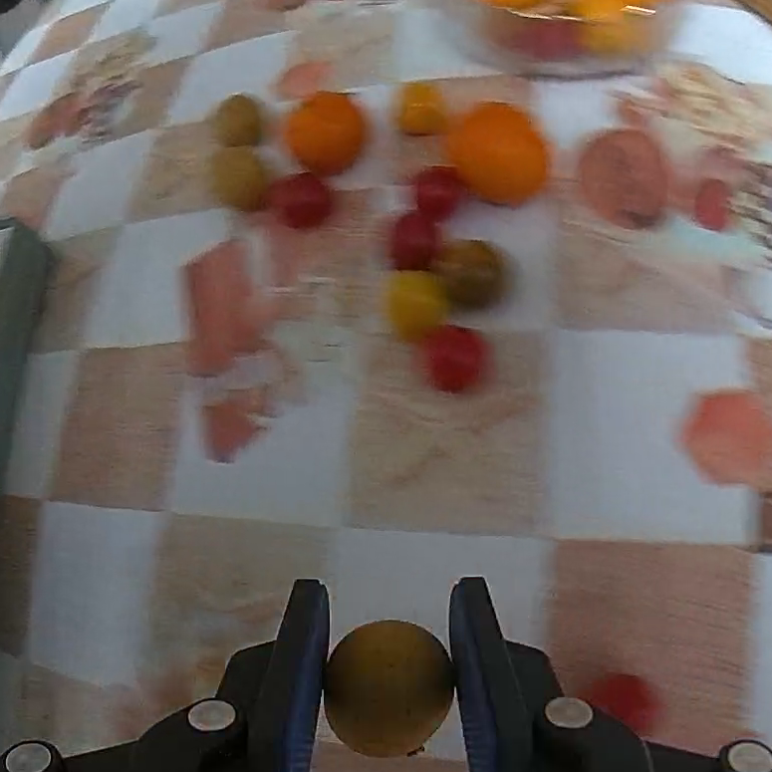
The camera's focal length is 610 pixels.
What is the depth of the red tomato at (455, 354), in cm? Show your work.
Real span: about 2.0 cm
Endpoints: (455, 326), (455, 392)
Apparent span = 392 - 326 = 66 px
Depth = focal length * real span / apparent span = 610 * 2.0 / 66 = 18.5 cm
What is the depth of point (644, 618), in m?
0.155
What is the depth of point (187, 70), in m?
0.290
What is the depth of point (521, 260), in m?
0.198
